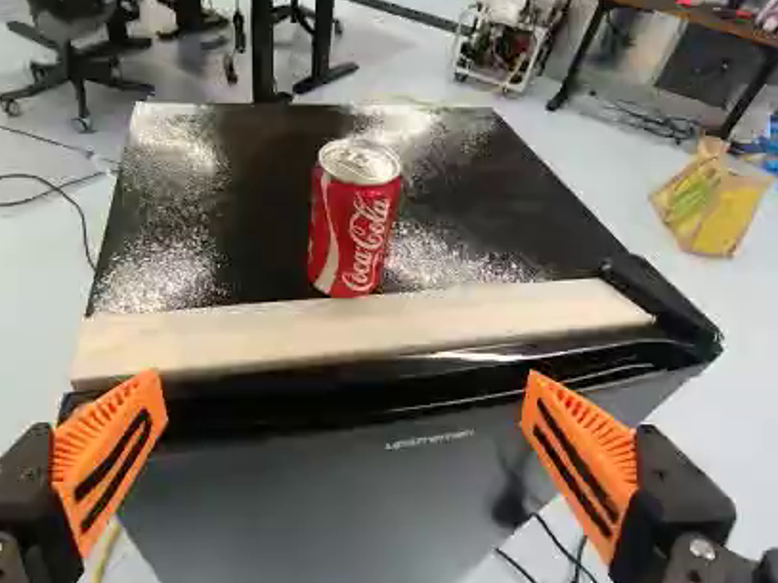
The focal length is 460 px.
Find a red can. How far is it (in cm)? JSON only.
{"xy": [354, 182], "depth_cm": 27.8}
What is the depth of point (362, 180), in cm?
27.8
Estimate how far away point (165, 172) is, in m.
0.446
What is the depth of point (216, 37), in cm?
300.4
